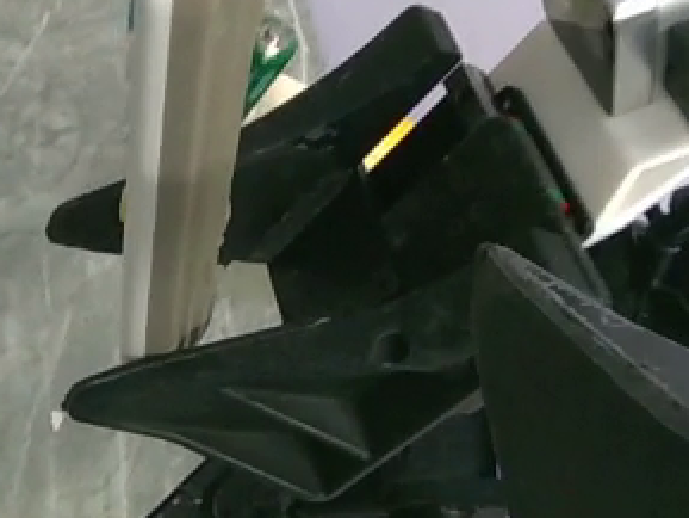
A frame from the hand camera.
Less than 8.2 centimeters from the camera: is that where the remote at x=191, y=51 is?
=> Nope
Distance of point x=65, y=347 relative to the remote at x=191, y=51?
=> Roughly 329 millimeters
